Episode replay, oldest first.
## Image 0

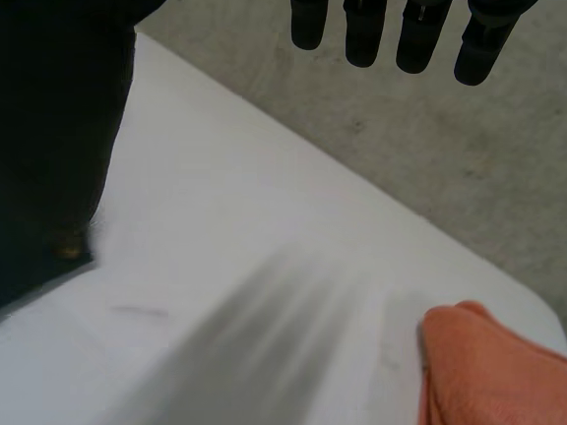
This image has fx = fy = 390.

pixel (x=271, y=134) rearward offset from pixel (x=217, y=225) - 0.27 meters.
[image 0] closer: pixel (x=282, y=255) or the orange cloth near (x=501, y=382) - The orange cloth near (x=501, y=382).
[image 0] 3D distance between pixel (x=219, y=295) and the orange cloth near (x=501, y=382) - 0.23 meters.
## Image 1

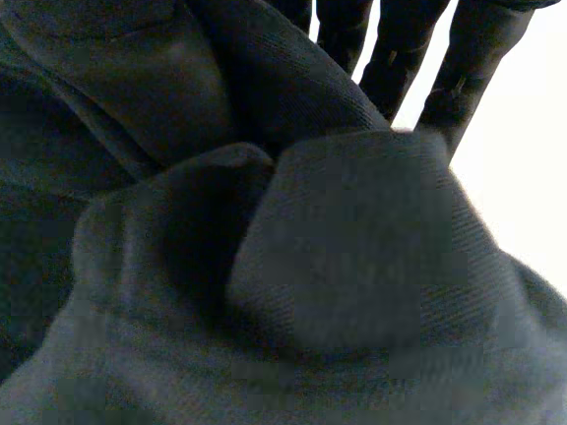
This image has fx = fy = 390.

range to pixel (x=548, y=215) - 0.55 meters.
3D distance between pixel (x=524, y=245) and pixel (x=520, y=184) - 0.09 meters.
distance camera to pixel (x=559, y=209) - 0.55 meters.
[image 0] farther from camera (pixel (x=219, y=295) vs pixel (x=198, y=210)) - Pixel (x=198, y=210).
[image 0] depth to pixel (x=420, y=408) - 0.31 meters.
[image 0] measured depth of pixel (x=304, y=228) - 0.46 meters.
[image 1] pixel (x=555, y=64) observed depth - 0.58 meters.
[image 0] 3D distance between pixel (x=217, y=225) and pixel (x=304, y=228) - 0.12 meters.
